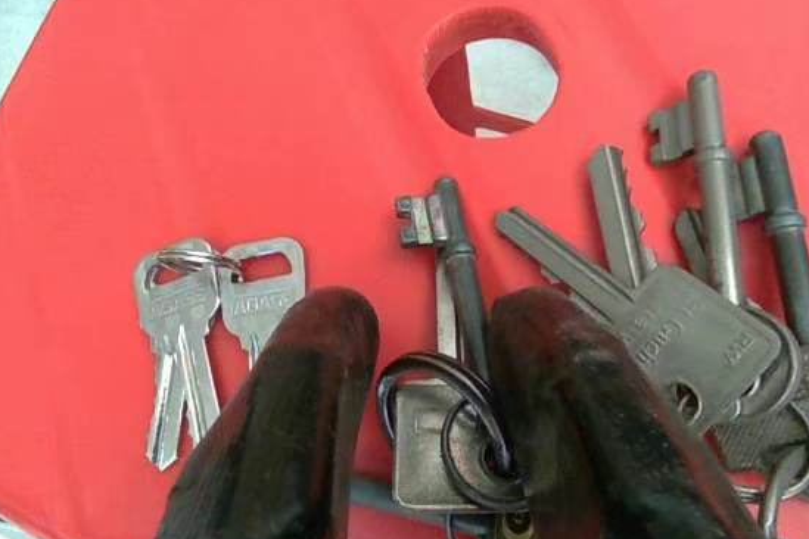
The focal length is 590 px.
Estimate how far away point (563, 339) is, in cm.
8.4
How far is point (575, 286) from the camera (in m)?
0.11
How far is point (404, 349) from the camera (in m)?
0.12
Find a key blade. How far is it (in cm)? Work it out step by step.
Location: (590, 282)
Edge pixels: (497, 216), (626, 311)
Apparent size = sqrt((626 - 497)^2 + (311 - 216)^2) = 160 px
True size ≈ 3.1 cm
Depth = focal length * true size / apparent size = 590 * 3.1 / 160 = 11.4 cm
